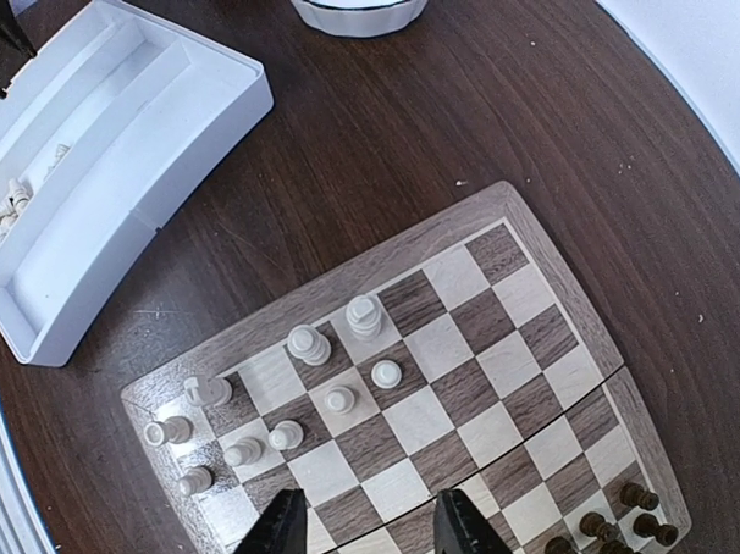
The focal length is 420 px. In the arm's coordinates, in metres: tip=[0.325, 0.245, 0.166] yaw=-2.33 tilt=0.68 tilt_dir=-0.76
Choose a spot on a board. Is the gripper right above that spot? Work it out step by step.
Board: pixel (517, 409)
Where the gripper would land: (370, 451)
Gap right in the picture ~ 0.085 m
Gap up in the picture ~ 0.020 m
Picture right, in the arm's axes = (cos(yaw), sin(yaw)) = (cos(-2.33), sin(-2.33)) = (-0.688, -0.725)
Picture up, in the arm's axes = (-sin(yaw), cos(yaw)) = (0.725, -0.688)
Move = gap right * picture right + gap up * picture up = 0.085 * (-0.688, -0.725) + 0.020 * (0.725, -0.688) = (-0.044, -0.075) m
New position = tip + move = (0.325, 0.245) + (-0.044, -0.075) = (0.281, 0.170) m
Length of the move = sqrt((-0.044)**2 + (-0.075)**2) = 0.087 m
Lined up (within 0.02 m)? 0.087 >= 0.02, so no
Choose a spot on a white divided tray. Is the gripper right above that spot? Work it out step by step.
White divided tray: pixel (150, 103)
Where the gripper would land: (370, 451)
Gap right in the picture ~ -0.183 m
Gap up in the picture ~ 0.267 m
Picture right, in the arm's axes = (cos(yaw), sin(yaw)) = (cos(-2.33), sin(-2.33)) = (-0.688, -0.725)
Picture up, in the arm's axes = (-sin(yaw), cos(yaw)) = (0.725, -0.688)
Move = gap right * picture right + gap up * picture up = -0.183 * (-0.688, -0.725) + 0.267 * (0.725, -0.688) = (0.319, -0.051) m
New position = tip + move = (0.325, 0.245) + (0.319, -0.051) = (0.644, 0.194) m
Length of the move = sqrt(0.319**2 + (-0.051)**2) = 0.323 m
Lined up (within 0.02 m)? 0.323 >= 0.02, so no
